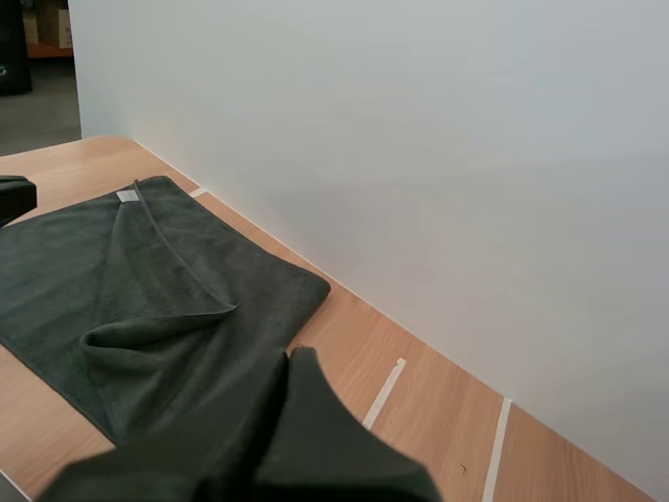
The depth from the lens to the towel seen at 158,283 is 21.1 inches.
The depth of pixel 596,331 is 19.5 inches.
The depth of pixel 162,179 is 27.2 inches.
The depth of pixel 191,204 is 26.7 inches.
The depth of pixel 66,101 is 80.8 inches.
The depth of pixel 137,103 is 28.0 inches.
